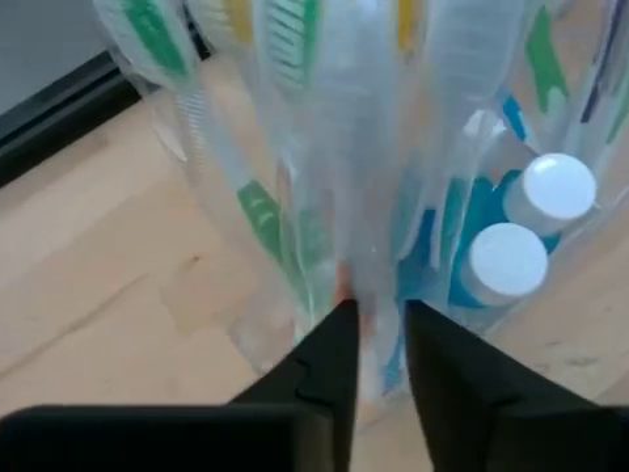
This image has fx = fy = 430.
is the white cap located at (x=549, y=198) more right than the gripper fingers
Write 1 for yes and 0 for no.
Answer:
1
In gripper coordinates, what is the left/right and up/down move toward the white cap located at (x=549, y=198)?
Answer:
You'd move 5.4 cm to the right and 2.3 cm up.
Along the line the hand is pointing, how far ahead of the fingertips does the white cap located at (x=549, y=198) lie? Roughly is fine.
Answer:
1 inch from the fingertips.
